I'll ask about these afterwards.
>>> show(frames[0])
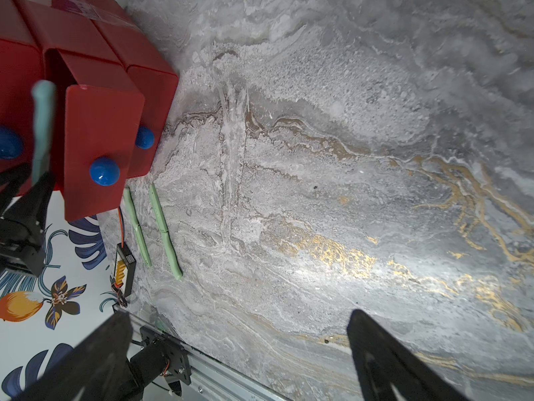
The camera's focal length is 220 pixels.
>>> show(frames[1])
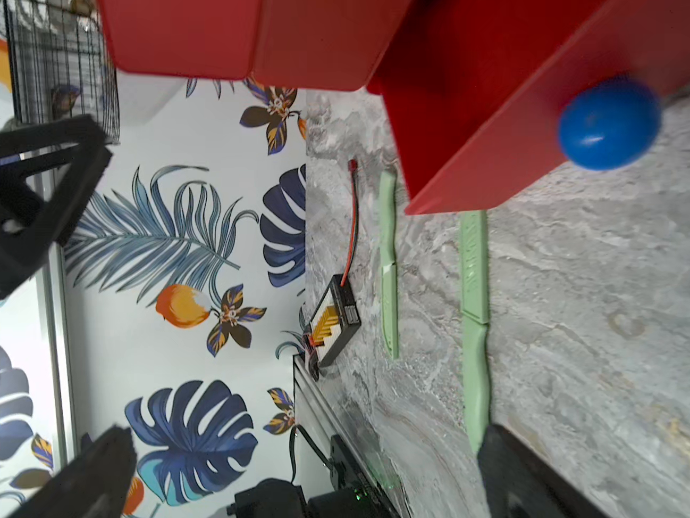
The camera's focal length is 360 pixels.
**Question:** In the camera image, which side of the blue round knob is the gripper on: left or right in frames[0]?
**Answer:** right

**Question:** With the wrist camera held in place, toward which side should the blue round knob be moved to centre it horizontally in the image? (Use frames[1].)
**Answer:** left

